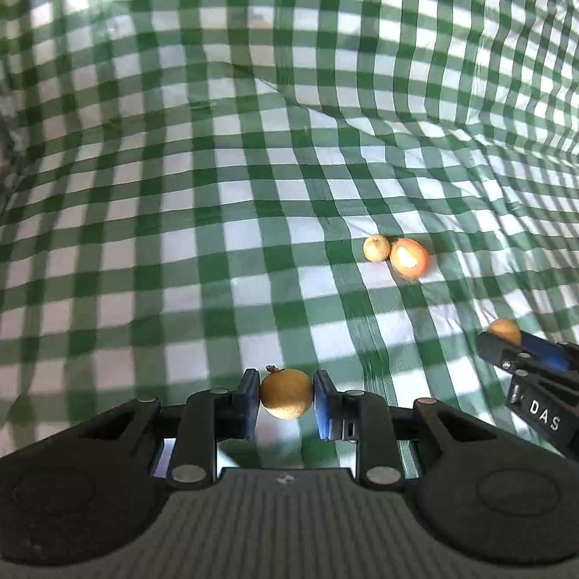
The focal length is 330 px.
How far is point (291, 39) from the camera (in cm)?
33.6
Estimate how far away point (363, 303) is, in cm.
29.2
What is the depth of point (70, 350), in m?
0.229
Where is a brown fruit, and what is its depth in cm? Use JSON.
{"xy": [286, 390], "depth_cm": 12.7}
